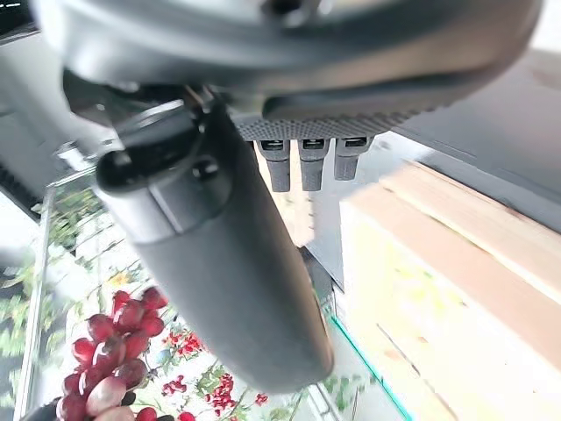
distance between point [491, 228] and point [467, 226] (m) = 0.02
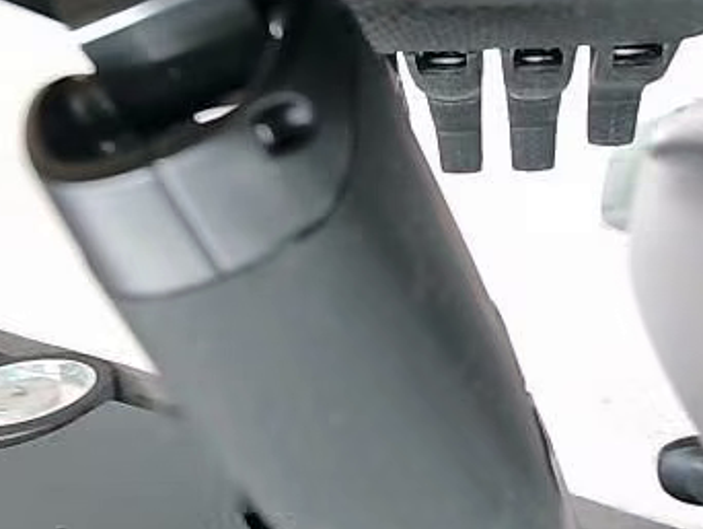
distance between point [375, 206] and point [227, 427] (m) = 0.03
